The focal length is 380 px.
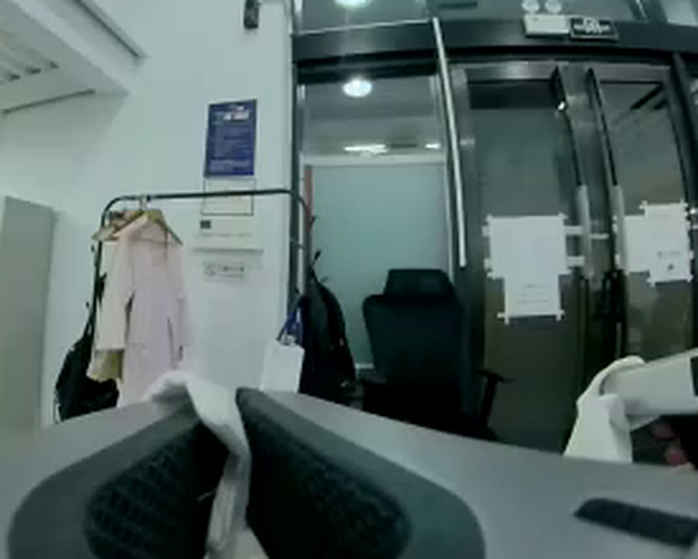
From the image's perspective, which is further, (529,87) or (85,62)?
(529,87)

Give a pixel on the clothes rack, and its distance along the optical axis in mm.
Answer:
[214,202], 2068 mm

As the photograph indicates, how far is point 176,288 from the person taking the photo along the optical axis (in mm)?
1788

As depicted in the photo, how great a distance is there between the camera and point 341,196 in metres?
2.29

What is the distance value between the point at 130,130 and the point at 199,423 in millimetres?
2584

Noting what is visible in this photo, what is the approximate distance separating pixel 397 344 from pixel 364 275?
1.466 feet

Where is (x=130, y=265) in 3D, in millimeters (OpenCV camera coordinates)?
(-934, -36, 1484)

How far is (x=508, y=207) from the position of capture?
2300 millimetres

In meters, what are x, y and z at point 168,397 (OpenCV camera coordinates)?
(-0.047, 0.034, 0.097)

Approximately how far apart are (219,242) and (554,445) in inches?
92.09

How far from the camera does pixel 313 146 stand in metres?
2.30

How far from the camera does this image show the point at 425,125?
2306 mm

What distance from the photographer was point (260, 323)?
6.810 ft

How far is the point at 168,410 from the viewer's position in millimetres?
92

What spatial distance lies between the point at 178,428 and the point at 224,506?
0.109ft

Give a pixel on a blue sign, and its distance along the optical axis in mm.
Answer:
(229, 135), 2066 mm

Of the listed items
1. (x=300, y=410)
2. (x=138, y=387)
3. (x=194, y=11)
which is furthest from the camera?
(x=194, y=11)

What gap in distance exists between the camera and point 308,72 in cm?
224.9

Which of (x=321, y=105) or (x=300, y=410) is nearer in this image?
(x=300, y=410)
